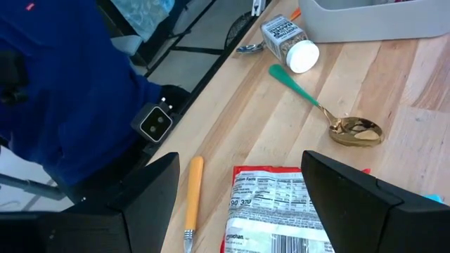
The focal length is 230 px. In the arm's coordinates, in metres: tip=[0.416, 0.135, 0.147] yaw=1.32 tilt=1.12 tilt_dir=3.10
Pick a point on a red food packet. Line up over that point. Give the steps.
Red food packet: pixel (277, 210)
Where the gripper would land: (293, 233)
Error right in the image ≈ -0.011 m
Error up in the image ≈ 0.021 m
Image right, in the arm's axes = (cos(yaw), sin(yaw)) = (cos(1.32), sin(1.32)) = (0.248, 0.969)
Image up, in the arm's axes = (-sin(yaw), cos(yaw)) = (-0.969, 0.248)
Move = error right * image right + error up * image up = -0.011 * (0.248, 0.969) + 0.021 * (-0.969, 0.248) = (-0.023, -0.005) m
Target = tip + move = (0.416, 0.135) + (-0.023, -0.005) = (0.393, 0.130) m
Length of the move = sqrt((-0.023)^2 + (-0.005)^2) = 0.024 m
Lined up already (within 0.02 m)? 0.024 >= 0.02, so no
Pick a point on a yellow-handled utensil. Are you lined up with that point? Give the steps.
Yellow-handled utensil: pixel (191, 197)
Where the gripper would land: (293, 233)
Error right in the image ≈ -0.113 m
Error up in the image ≈ 0.058 m
Image right, in the arm's axes = (cos(yaw), sin(yaw)) = (cos(1.32), sin(1.32)) = (0.248, 0.969)
Image up, in the arm's axes = (-sin(yaw), cos(yaw)) = (-0.969, 0.248)
Move = error right * image right + error up * image up = -0.113 * (0.248, 0.969) + 0.058 * (-0.969, 0.248) = (-0.084, -0.095) m
Target = tip + move = (0.416, 0.135) + (-0.084, -0.095) = (0.332, 0.040) m
Length of the move = sqrt((-0.084)^2 + (-0.095)^2) = 0.127 m
Lined up (within 0.02 m)? 0.127 >= 0.02, so no
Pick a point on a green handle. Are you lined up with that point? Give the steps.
Green handle: pixel (301, 91)
Where the gripper would land: (293, 233)
Error right in the image ≈ 0.043 m
Error up in the image ≈ 0.181 m
Image right, in the arm's axes = (cos(yaw), sin(yaw)) = (cos(1.32), sin(1.32)) = (0.248, 0.969)
Image up, in the arm's axes = (-sin(yaw), cos(yaw)) = (-0.969, 0.248)
Move = error right * image right + error up * image up = 0.043 * (0.248, 0.969) + 0.181 * (-0.969, 0.248) = (-0.165, 0.087) m
Target = tip + move = (0.416, 0.135) + (-0.165, 0.087) = (0.251, 0.222) m
Length of the move = sqrt((-0.165)^2 + 0.087^2) = 0.187 m
Lined up (within 0.02 m)? 0.187 >= 0.02, so no
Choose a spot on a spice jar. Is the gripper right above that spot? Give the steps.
Spice jar: pixel (288, 41)
Where the gripper would land: (293, 233)
Error right in the image ≈ 0.046 m, after correcting for the viewing angle (in raw pixels, the point is left of the landing spot)
Error up in the image ≈ 0.245 m
Image right, in the arm's axes = (cos(yaw), sin(yaw)) = (cos(1.32), sin(1.32)) = (0.248, 0.969)
Image up, in the arm's axes = (-sin(yaw), cos(yaw)) = (-0.969, 0.248)
Move = error right * image right + error up * image up = 0.046 * (0.248, 0.969) + 0.245 * (-0.969, 0.248) = (-0.226, 0.105) m
Target = tip + move = (0.416, 0.135) + (-0.226, 0.105) = (0.190, 0.240) m
Length of the move = sqrt((-0.226)^2 + 0.105^2) = 0.249 m
Lined up (within 0.02 m)? 0.249 >= 0.02, so no
